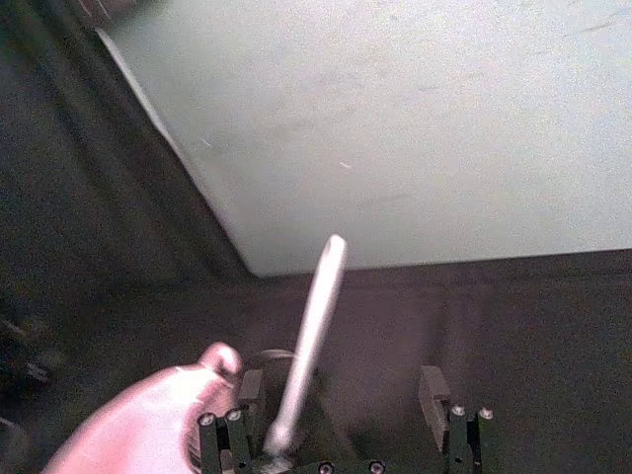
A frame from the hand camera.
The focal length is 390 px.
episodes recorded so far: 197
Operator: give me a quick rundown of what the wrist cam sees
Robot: A pale grey-green flat surface fills the top, with dark fabric-like material along its left side and below it. A long, thin whitish object sticks up near the gripper jaws at the bottom, and a blurry pink rounded thing is at the lower left.
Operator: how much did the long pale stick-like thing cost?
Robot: Can't tell its price from a photo.
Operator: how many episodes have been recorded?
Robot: 197 episodes
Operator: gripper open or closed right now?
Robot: Open, jaws are apart.
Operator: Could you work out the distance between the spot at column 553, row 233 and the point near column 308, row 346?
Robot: Around 62.0 cm
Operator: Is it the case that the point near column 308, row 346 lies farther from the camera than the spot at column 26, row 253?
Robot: No
